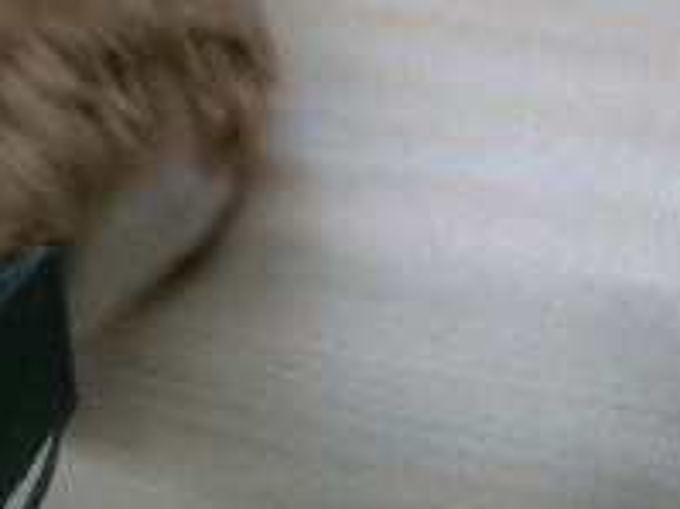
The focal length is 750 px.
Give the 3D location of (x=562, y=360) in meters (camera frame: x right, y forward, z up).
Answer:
(0.038, 0.129, -0.018)

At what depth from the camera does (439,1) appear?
16.8 cm

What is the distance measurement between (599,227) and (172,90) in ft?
0.27

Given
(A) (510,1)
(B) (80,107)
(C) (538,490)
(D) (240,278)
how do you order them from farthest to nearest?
(A) (510,1) > (D) (240,278) > (C) (538,490) > (B) (80,107)

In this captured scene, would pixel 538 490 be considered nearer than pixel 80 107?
No

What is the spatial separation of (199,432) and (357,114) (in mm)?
71

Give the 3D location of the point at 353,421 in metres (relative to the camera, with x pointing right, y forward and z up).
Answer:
(0.002, 0.128, -0.028)

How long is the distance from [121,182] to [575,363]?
81mm

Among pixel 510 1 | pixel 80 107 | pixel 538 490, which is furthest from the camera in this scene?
pixel 510 1

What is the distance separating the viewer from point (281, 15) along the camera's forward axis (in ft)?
0.56

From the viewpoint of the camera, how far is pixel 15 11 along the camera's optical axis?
0.09 m

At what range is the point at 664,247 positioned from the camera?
0.14 metres

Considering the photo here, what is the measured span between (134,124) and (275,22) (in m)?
0.08

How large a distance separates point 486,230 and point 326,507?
0.06 meters

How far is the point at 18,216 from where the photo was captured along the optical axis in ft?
0.29

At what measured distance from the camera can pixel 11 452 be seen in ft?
0.24

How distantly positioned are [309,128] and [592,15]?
6.8cm

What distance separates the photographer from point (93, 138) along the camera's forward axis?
9.2cm

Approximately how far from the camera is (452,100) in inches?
6.09

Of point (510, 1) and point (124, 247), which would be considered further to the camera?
point (510, 1)

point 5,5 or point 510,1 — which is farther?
point 510,1

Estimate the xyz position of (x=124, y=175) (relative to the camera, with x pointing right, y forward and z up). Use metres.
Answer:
(-0.029, 0.098, 0.011)

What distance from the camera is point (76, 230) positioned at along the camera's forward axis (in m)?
0.10
